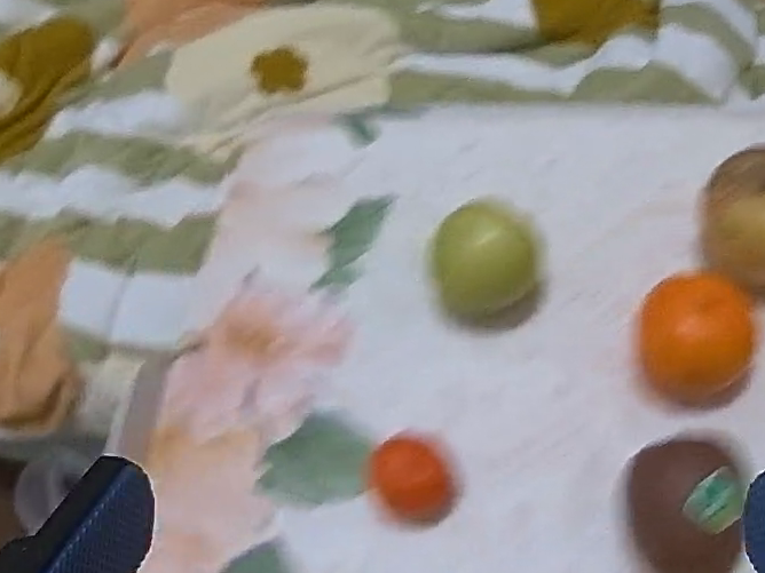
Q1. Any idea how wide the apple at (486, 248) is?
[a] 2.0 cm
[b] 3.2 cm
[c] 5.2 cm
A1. [c]

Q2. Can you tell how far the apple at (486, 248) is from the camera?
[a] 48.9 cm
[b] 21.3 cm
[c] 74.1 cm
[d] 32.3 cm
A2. [d]

